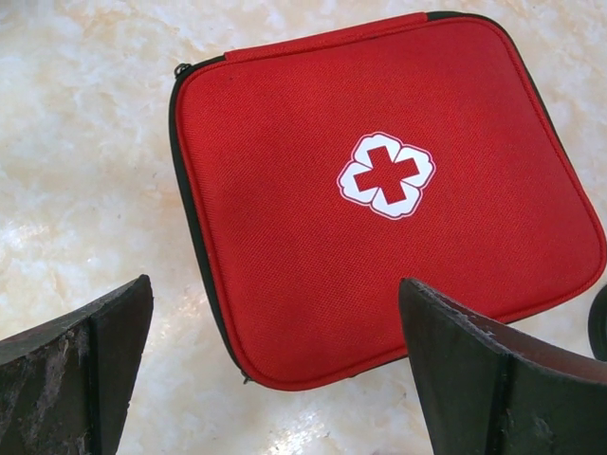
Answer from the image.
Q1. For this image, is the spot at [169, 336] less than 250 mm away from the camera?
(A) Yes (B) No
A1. B

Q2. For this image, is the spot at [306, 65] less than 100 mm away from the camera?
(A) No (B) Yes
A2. A

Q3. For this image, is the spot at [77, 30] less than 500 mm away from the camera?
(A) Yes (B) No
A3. A

